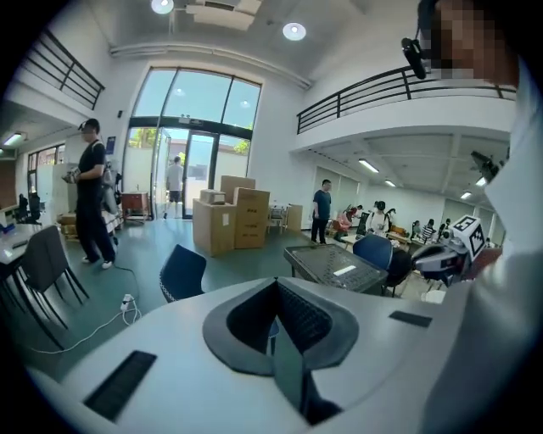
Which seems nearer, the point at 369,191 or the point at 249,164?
the point at 249,164

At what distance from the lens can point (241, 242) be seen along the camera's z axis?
7.483 ft

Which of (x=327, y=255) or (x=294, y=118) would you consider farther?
(x=294, y=118)

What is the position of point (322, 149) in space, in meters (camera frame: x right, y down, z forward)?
(1.669, -2.297, 3.859)

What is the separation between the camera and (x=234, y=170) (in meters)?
3.586

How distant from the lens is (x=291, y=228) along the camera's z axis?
14.652 ft

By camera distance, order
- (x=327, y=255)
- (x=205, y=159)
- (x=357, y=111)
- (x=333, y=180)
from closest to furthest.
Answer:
1. (x=327, y=255)
2. (x=357, y=111)
3. (x=205, y=159)
4. (x=333, y=180)

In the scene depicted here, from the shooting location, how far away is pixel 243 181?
2.666 metres

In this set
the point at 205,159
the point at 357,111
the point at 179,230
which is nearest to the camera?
the point at 357,111

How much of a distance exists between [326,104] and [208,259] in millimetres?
4307

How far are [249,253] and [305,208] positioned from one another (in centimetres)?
313.9

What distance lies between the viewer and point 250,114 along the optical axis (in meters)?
3.257

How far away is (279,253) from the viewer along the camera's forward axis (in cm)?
242.1

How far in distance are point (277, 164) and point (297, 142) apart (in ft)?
2.974

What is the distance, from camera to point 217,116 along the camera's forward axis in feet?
9.474

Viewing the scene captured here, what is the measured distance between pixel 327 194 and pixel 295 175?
4.770 ft

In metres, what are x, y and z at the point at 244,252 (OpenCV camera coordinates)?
(-0.507, 0.619, 2.224)

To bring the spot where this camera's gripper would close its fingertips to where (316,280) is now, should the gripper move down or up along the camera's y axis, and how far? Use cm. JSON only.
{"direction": "down", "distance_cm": 30.5}

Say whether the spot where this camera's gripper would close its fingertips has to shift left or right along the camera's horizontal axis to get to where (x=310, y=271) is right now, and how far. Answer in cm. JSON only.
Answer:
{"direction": "right", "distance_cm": 22.6}

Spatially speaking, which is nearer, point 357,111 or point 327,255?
point 327,255

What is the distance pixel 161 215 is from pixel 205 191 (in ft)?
8.461

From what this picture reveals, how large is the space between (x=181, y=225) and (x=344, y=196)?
6440 mm

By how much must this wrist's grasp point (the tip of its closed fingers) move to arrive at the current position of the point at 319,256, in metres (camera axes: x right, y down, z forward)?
(0.372, 0.265, 0.887)

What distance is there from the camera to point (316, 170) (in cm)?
460.5

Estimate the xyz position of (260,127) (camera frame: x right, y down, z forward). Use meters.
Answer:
(-0.384, -2.657, 3.305)

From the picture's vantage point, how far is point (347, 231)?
4642 mm

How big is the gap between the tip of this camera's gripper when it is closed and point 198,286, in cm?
76.1
